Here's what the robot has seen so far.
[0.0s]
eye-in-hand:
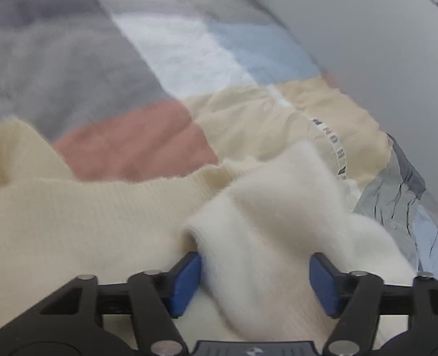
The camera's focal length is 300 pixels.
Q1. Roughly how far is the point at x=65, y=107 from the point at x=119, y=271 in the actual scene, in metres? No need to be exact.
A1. ~0.16 m

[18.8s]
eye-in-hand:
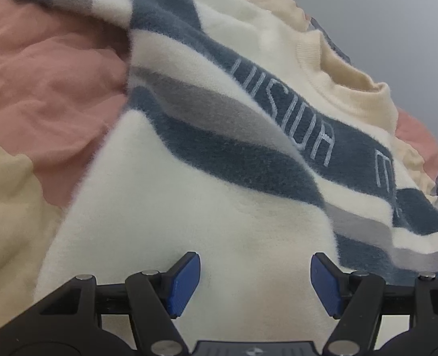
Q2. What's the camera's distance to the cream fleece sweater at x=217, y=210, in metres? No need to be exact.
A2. ~0.19 m

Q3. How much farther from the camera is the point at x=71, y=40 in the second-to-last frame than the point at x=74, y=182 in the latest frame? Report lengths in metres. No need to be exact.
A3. 0.11 m

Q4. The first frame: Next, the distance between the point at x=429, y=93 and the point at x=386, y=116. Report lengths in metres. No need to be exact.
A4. ~0.29 m

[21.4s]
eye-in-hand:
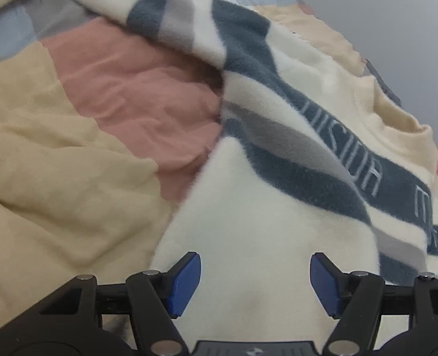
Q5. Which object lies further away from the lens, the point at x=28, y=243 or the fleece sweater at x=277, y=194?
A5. the fleece sweater at x=277, y=194

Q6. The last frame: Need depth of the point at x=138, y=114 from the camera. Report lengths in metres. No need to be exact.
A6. ~0.23 m

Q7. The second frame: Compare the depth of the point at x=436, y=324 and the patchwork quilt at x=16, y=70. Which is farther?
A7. the patchwork quilt at x=16, y=70

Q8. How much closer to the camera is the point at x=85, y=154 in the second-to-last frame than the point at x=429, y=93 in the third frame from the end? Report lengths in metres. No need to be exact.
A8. 1.10 m

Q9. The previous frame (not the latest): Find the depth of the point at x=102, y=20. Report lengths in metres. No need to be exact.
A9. ~0.22 m

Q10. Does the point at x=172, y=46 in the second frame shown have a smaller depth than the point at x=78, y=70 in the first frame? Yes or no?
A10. yes

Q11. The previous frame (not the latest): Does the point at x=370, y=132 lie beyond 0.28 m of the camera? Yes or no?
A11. yes

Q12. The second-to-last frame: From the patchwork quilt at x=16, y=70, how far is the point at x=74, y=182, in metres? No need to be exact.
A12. ~0.09 m

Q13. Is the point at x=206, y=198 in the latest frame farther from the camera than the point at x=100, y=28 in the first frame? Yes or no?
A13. no

